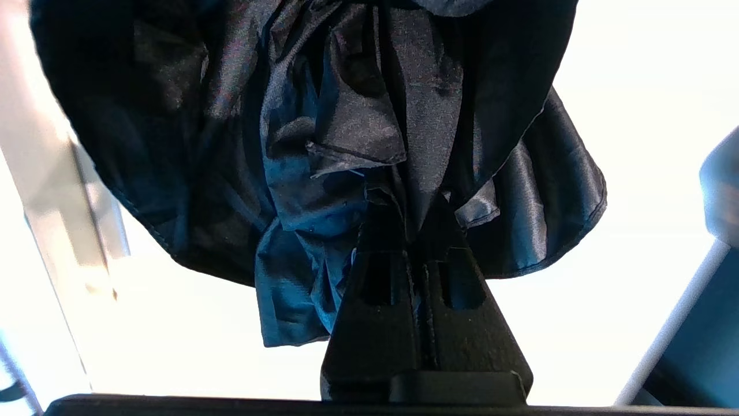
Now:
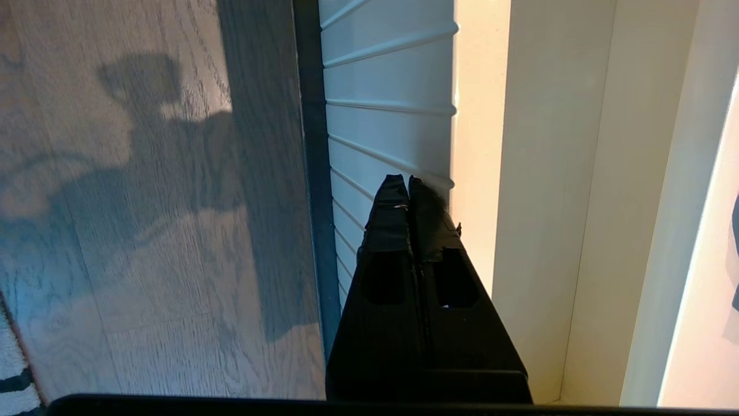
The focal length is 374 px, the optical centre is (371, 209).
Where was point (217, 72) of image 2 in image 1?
out of view
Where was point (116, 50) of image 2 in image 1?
out of view
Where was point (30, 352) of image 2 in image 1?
out of view
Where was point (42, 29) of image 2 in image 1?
out of view
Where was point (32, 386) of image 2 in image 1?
out of view
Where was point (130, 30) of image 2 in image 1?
out of view
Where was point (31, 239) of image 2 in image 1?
out of view
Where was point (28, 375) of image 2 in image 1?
out of view
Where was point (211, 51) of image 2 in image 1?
out of view
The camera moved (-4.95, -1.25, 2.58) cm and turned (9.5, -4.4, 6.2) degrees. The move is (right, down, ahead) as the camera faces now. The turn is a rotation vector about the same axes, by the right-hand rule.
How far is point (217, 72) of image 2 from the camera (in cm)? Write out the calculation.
Match in image 1: out of view, so can't triangulate
Depth by eye ≈ 44.8 cm
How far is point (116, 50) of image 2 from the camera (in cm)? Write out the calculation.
Match in image 1: out of view, so can't triangulate
Depth by eye ≈ 40.7 cm
